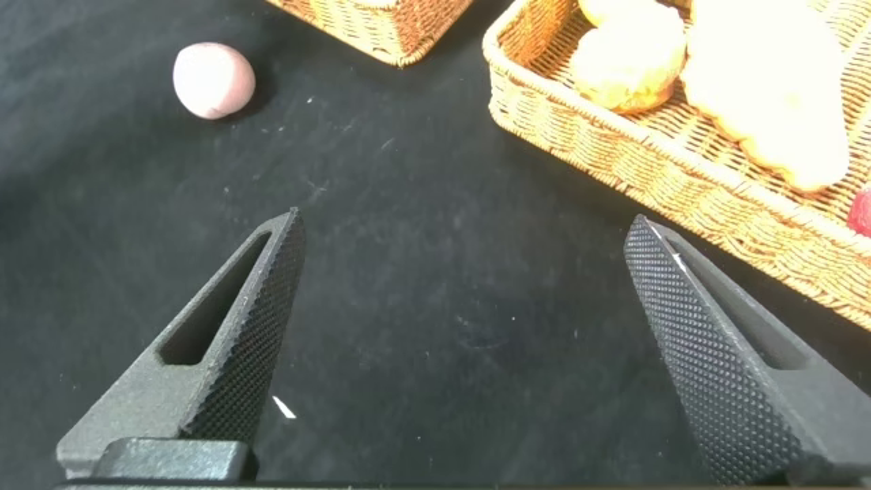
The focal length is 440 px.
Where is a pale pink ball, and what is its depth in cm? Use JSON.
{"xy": [212, 74], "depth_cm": 38.0}
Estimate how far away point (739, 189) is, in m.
0.235
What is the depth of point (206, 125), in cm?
41.7
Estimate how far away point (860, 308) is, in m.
0.249
